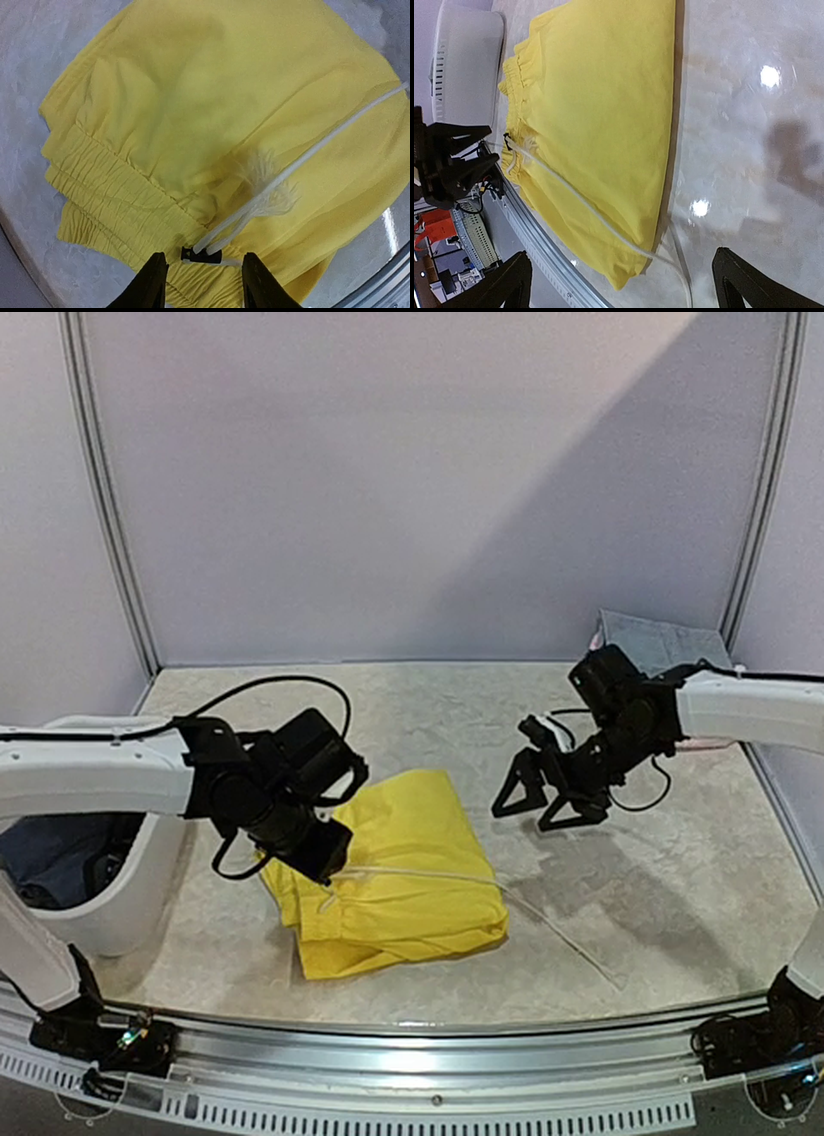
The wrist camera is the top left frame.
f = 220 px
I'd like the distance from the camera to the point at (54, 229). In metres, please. 0.176m
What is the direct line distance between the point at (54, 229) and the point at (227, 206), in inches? 7.1in
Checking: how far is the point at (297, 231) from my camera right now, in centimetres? 12.4cm
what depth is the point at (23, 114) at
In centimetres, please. 17.4cm
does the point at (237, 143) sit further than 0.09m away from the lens Yes
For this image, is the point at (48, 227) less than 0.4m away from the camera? Yes
